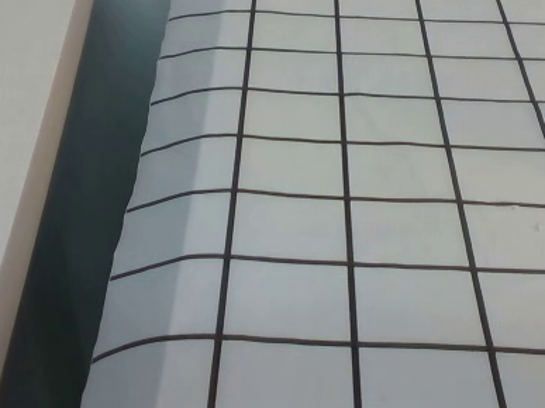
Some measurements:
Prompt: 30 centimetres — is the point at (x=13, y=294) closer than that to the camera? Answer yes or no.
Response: no

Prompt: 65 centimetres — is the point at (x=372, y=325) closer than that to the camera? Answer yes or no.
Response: yes

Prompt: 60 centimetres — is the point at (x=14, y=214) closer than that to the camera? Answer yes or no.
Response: yes

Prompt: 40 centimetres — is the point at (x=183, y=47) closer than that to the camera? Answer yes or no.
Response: no

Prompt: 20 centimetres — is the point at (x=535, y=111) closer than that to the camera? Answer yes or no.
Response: no

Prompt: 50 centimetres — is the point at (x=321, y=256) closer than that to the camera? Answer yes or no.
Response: yes

